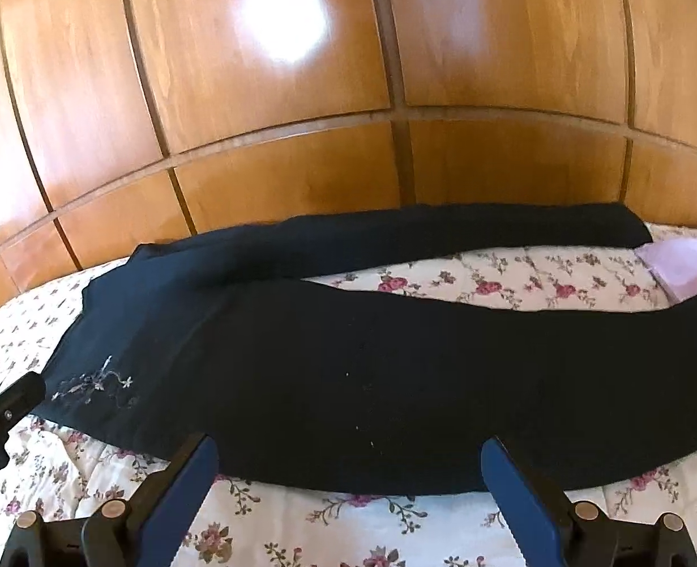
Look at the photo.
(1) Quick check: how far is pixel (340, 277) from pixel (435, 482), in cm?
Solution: 24.7 cm
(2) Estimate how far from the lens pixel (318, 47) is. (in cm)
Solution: 41.5 cm
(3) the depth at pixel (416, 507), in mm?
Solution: 180 mm
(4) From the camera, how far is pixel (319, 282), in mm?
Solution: 389 mm
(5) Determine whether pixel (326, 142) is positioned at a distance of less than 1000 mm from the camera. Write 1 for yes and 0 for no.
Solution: 1
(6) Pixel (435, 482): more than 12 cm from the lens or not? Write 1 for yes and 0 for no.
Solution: 1
